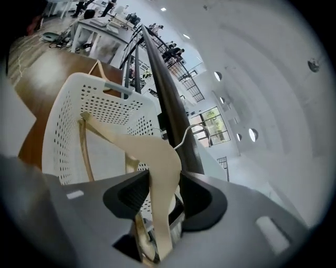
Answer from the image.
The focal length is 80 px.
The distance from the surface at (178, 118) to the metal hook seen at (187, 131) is 5 centimetres.
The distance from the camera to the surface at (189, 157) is 22 centimetres.
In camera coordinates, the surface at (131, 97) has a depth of 24 centimetres.
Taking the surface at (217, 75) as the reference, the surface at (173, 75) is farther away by 163 centimetres.
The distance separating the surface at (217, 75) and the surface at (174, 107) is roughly 444 centimetres.
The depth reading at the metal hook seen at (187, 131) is 24 centimetres.
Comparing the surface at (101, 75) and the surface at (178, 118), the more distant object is the surface at (101, 75).
